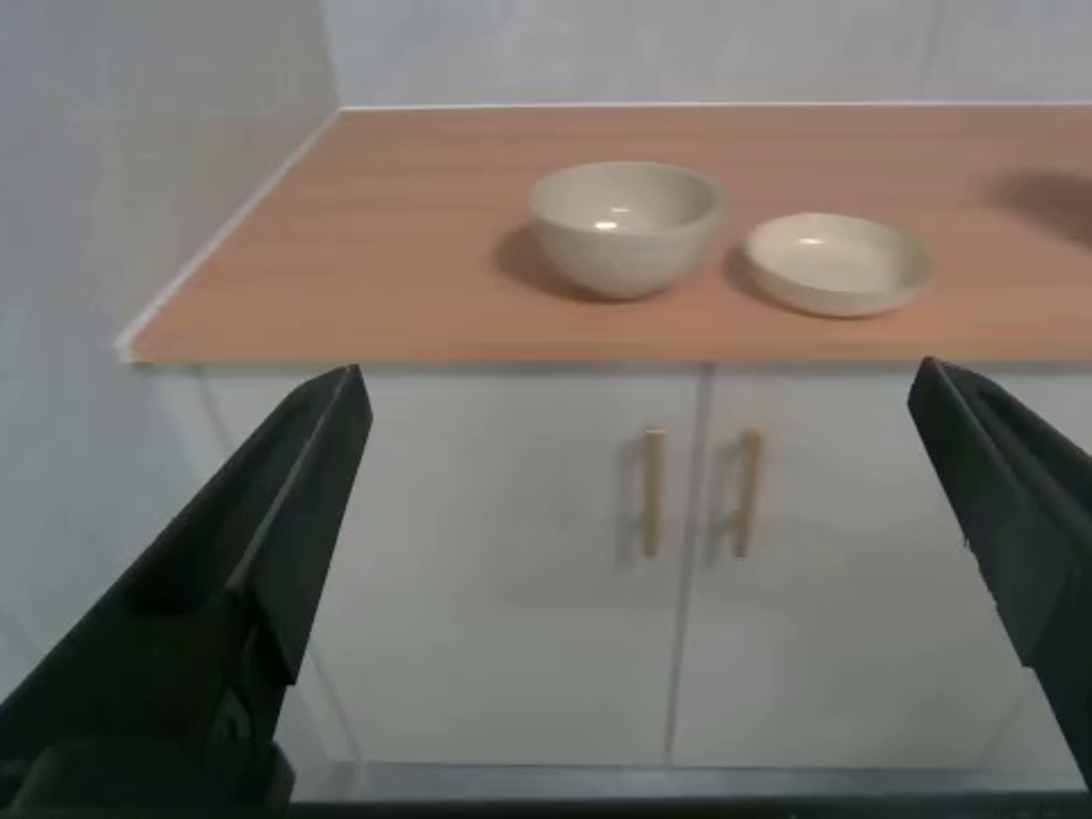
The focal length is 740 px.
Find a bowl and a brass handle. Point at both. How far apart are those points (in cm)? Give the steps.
Bowl: at (629, 214), depth ≈ 61.2 cm
Brass handle: at (751, 433), depth ≈ 58.2 cm
Offset in the image plane ≈ 20.3 cm
Depth offset = 61.2 - 58.2 = 3.0 cm
Distance = sqrt(offset in the image plane^2 + depth offset^2) = sqrt(20.3^2 + 3.0^2) = 20.5 cm
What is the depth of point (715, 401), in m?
0.566
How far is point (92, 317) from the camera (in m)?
0.504
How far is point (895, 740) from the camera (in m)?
0.904
